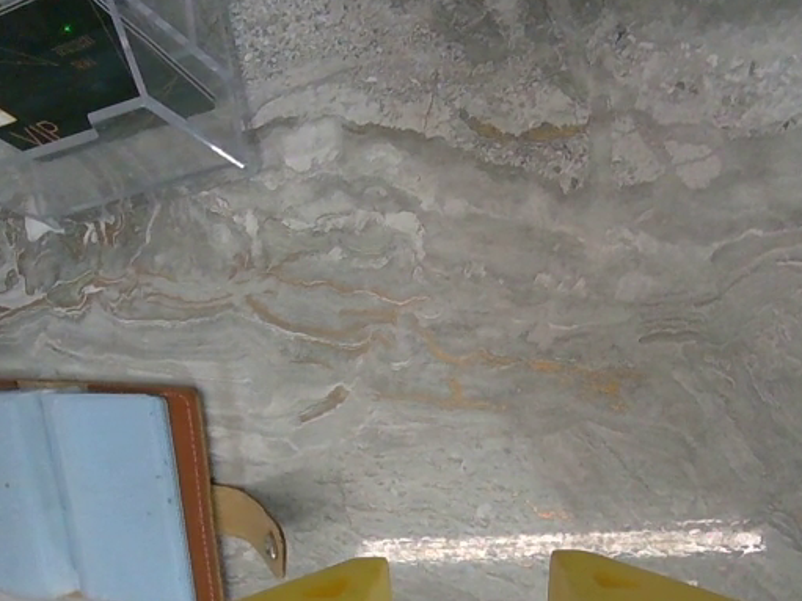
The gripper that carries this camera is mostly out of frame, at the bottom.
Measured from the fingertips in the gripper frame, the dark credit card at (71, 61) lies 12 cm left, 7 cm up and 14 cm forward.
